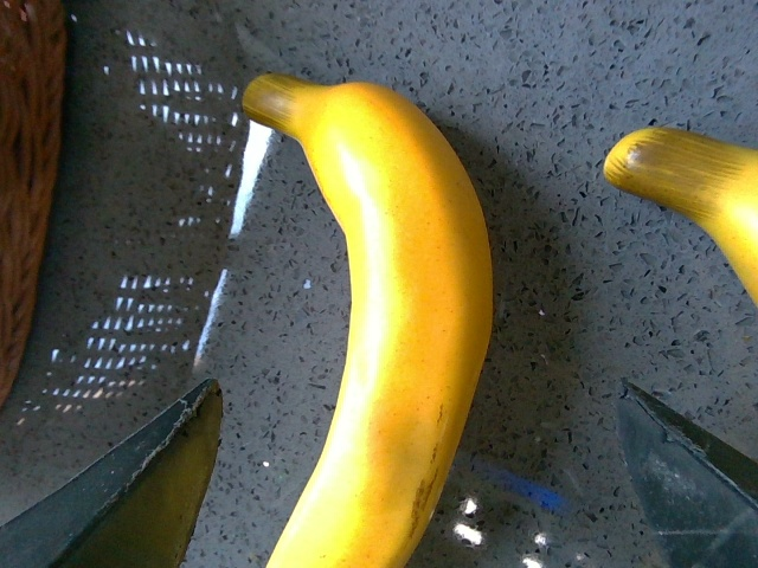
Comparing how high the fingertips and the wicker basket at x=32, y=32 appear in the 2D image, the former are lower.
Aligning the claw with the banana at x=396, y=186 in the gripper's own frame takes 4mm to the left and 35mm up.
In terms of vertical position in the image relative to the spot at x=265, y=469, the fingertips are further up.
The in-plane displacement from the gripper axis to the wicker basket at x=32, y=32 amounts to 126mm to the left and 66mm up.
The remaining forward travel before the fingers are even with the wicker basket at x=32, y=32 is 105mm.
